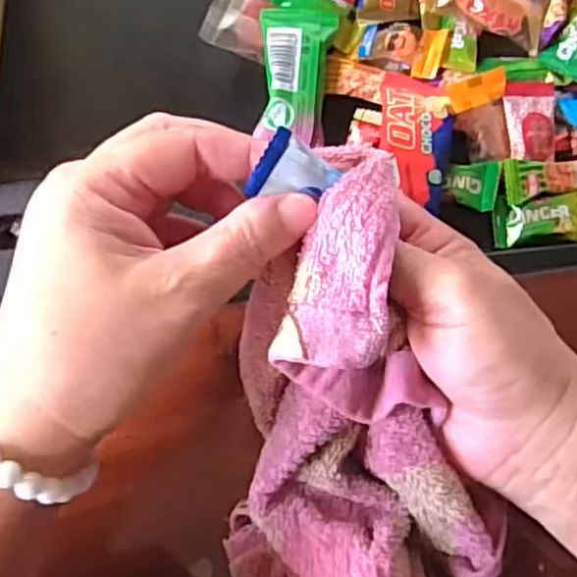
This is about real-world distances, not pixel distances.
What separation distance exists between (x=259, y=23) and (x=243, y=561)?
10.06 inches

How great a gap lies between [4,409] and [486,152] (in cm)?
25.1

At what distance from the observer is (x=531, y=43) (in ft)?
1.183

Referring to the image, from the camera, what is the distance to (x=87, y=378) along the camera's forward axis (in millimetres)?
214

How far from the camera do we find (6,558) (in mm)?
238

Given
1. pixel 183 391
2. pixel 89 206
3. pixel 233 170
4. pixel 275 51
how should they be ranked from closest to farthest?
pixel 89 206 → pixel 233 170 → pixel 183 391 → pixel 275 51

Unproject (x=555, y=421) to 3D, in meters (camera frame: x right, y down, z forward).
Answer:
(0.093, 0.045, 0.241)

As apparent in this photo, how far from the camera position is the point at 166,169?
234 mm

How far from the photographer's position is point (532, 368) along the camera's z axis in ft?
0.772

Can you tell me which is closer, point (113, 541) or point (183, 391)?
point (183, 391)

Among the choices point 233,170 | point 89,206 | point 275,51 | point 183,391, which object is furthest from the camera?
point 275,51

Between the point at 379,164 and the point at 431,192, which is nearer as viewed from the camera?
the point at 379,164

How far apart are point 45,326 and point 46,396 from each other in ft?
0.068

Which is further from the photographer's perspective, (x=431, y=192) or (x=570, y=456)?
(x=431, y=192)

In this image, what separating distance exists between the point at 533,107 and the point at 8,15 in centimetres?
28.6

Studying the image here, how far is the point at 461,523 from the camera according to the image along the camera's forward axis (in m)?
0.257

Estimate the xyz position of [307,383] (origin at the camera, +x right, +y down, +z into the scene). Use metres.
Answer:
(0.007, 0.032, 0.246)

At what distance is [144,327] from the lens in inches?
8.57

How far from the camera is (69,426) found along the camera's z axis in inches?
8.56

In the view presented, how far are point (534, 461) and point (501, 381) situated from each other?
0.117ft

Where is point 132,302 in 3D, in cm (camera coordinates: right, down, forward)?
(-4.7, 0.4, 21.7)

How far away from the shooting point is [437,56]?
355mm
